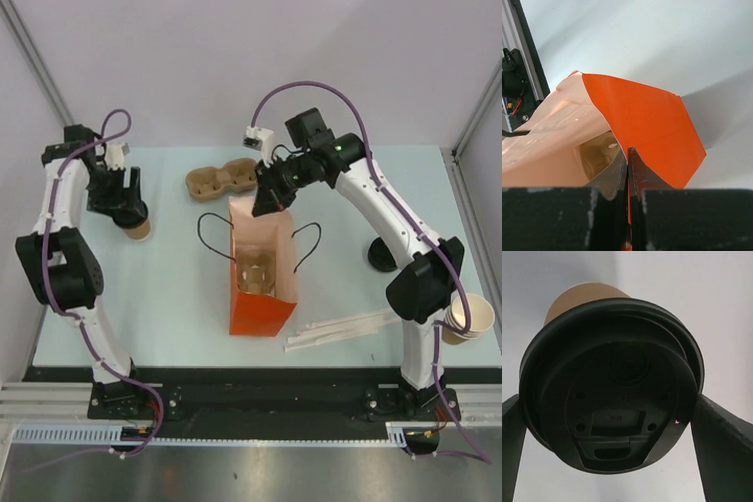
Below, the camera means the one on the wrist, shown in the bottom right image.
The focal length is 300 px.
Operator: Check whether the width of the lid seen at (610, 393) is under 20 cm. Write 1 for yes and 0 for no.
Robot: 1
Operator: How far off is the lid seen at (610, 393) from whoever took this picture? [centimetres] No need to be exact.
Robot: 13 cm
